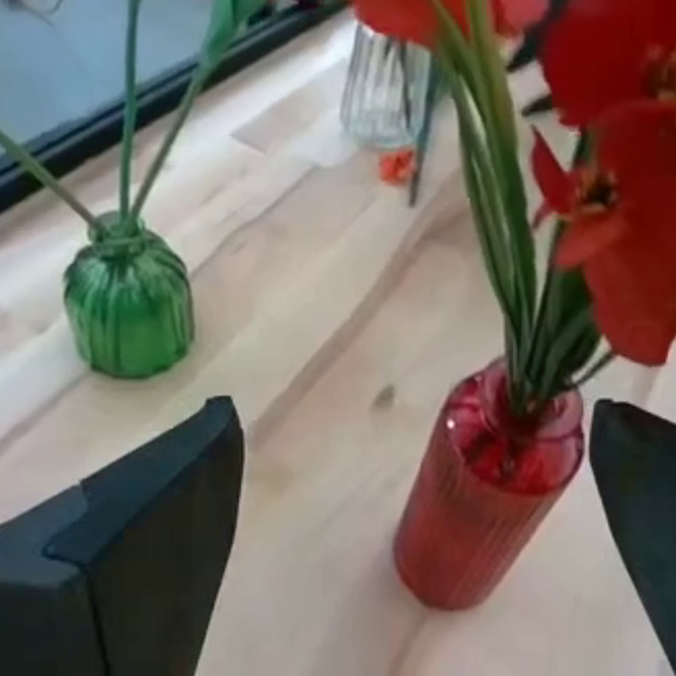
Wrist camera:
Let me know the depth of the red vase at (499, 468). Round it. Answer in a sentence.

From the lens, the red vase at (499, 468) is about 0.22 m away.

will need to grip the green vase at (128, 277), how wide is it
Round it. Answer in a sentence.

The estimated width of the green vase at (128, 277) is 0.06 m.

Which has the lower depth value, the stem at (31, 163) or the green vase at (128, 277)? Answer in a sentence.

Measured from the camera, the closer of the stem at (31, 163) and the green vase at (128, 277) is the stem.

